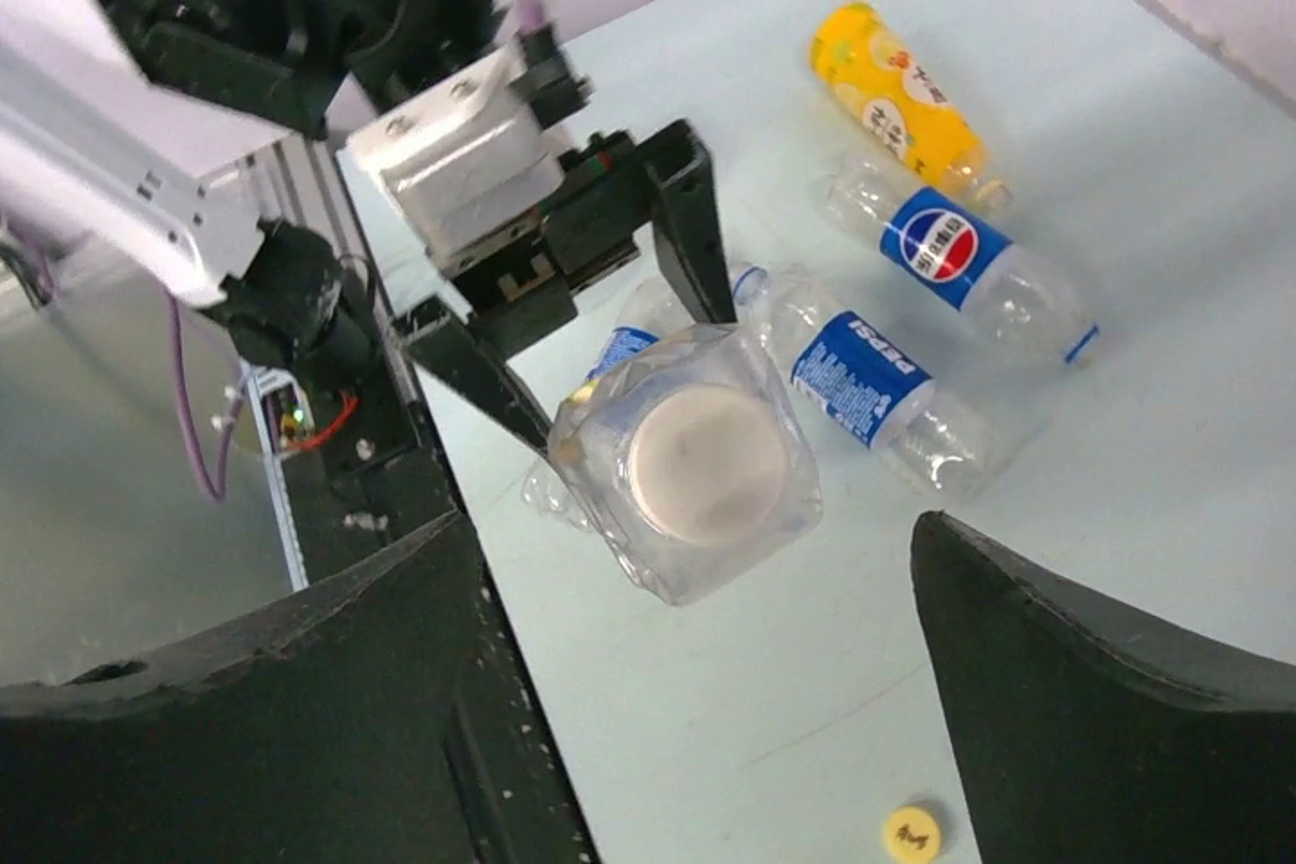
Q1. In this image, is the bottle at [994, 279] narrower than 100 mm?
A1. Yes.

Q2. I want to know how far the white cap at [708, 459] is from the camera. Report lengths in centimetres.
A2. 18.7 cm.

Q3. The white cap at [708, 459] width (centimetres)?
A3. 3.9 cm.

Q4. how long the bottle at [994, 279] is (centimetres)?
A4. 22.1 cm.

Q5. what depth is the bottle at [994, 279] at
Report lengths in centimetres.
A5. 52.6 cm.

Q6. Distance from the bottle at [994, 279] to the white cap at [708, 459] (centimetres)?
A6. 40.9 cm.

